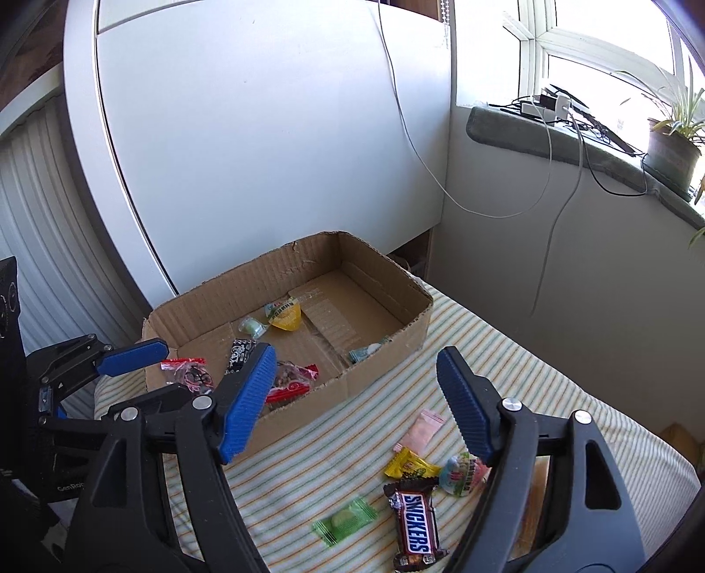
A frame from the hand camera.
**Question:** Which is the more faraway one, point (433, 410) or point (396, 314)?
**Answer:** Point (396, 314).

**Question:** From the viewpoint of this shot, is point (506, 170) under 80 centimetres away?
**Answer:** Yes.

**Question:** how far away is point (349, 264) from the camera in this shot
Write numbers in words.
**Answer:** Thirty-four centimetres.

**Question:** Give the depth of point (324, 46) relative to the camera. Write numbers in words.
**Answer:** Twenty-seven centimetres.

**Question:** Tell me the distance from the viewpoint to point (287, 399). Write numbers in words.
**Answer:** Eighteen centimetres.

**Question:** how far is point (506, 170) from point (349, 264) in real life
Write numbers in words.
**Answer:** Forty centimetres.

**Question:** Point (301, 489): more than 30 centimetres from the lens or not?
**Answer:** No.

